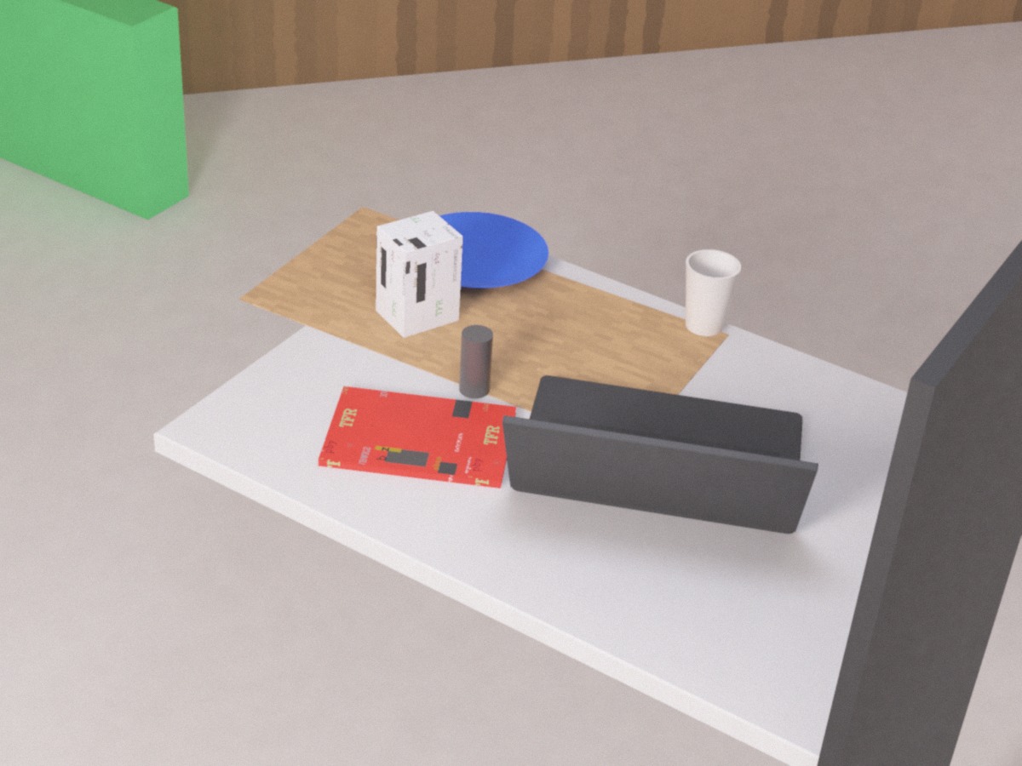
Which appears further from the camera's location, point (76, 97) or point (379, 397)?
point (76, 97)

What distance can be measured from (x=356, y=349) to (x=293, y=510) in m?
0.292

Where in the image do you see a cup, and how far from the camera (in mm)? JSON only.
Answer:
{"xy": [709, 290], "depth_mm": 2061}

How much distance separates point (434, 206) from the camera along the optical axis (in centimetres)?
400.0

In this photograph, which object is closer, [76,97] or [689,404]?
[689,404]

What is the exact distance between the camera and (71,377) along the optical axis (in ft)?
11.062

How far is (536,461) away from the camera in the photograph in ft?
5.738

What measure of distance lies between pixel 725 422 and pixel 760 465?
306 millimetres

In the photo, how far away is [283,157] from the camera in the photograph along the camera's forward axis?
414.8cm

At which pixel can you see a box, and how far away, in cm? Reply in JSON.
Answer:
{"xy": [418, 273], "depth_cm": 202.5}

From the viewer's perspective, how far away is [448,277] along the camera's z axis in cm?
205.7

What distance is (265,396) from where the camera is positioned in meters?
1.959

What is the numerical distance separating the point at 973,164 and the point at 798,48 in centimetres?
74.7

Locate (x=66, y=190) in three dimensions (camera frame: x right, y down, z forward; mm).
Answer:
(-1042, -452, 3963)

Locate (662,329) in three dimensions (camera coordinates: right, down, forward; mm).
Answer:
(189, -67, 2115)

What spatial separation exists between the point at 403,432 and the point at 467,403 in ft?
0.307

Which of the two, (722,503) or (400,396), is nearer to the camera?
(722,503)

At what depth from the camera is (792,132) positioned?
4.416m

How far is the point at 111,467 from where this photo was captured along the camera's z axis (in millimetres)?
3152
